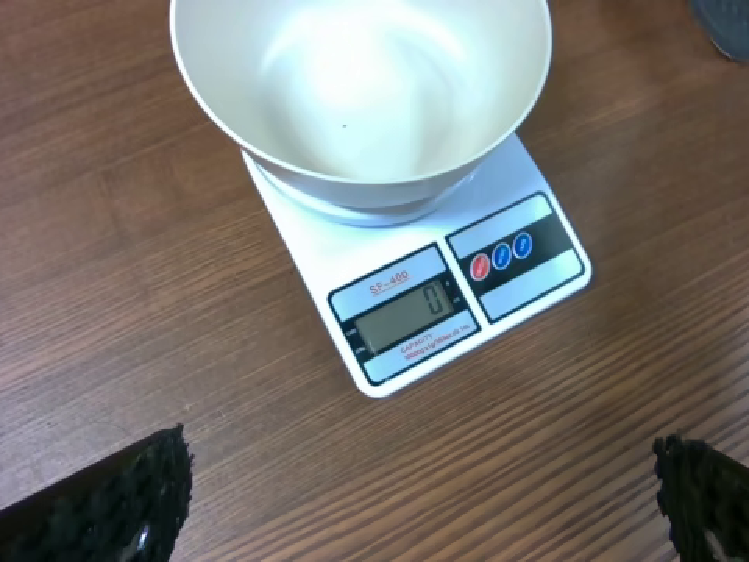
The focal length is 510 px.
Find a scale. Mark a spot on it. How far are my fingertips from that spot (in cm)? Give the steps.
Where the fingertips would meet: at (432, 461), depth ≈ 9.5 cm
Scale: at (429, 273), depth ≈ 27.9 cm
Ahead = object depth - fingertip depth = 27.9 - 9.5 = 18.4 cm
Right of the fingertips ≈ -0.3 cm
Down from the fingertips ≈ -3.8 cm
Total distance = √(ahead² + right² + down²) = √(18.4² + (-0.3)² + (-3.8)²) = 18.8 cm
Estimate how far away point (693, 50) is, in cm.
37.2
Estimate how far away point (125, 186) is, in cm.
29.3
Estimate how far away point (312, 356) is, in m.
0.28
